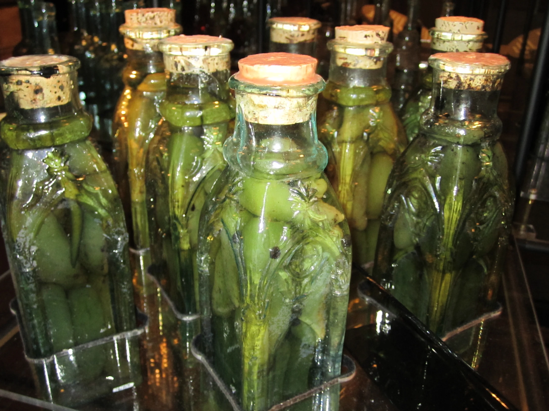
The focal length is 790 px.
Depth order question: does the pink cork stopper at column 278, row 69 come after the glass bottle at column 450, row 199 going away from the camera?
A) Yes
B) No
B)
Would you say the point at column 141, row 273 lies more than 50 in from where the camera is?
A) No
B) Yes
A)
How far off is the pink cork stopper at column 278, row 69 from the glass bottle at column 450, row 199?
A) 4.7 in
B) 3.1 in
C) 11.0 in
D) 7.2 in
D)
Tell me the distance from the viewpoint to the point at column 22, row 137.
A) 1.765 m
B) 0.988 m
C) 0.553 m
C)
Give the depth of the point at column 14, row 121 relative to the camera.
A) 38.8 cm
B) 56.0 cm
B)
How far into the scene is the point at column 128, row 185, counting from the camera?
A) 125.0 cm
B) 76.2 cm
B)
